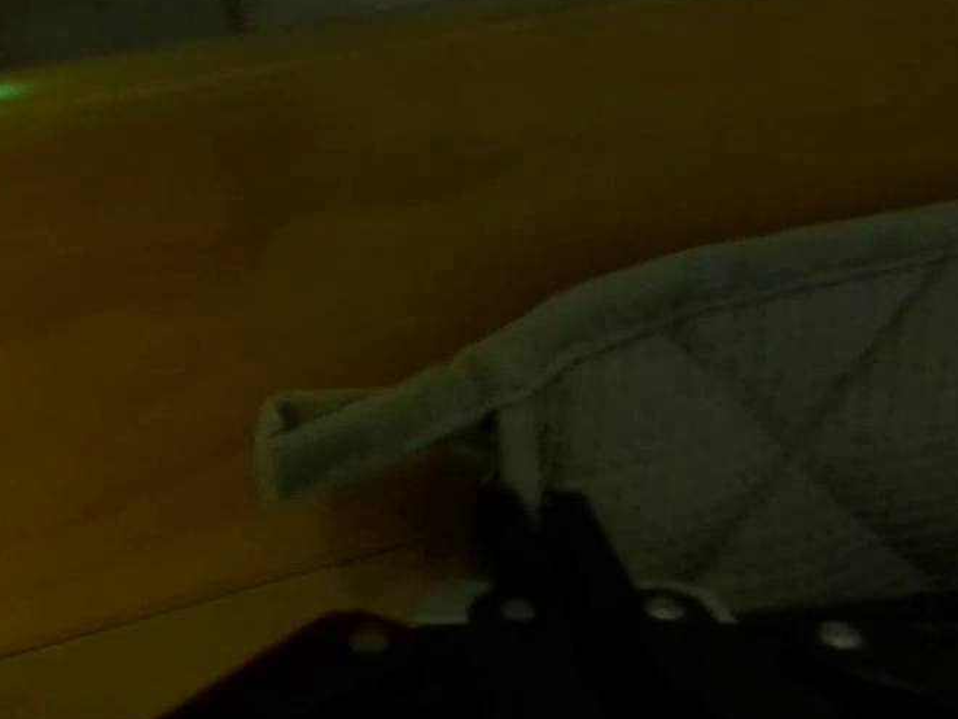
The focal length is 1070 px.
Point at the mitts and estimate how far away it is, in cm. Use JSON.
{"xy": [862, 407], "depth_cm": 18.9}
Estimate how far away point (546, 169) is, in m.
0.18
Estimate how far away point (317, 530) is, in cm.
18.5
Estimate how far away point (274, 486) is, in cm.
16.9
